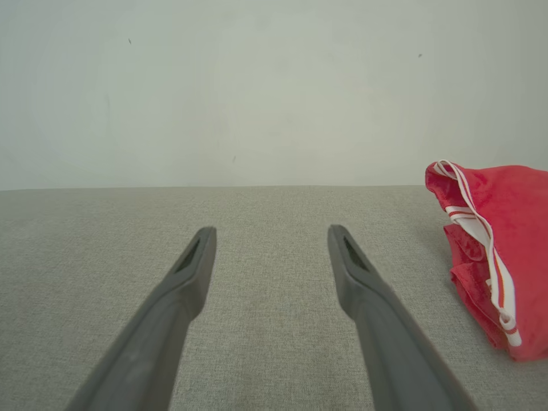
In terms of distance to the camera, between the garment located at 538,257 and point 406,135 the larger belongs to point 406,135.
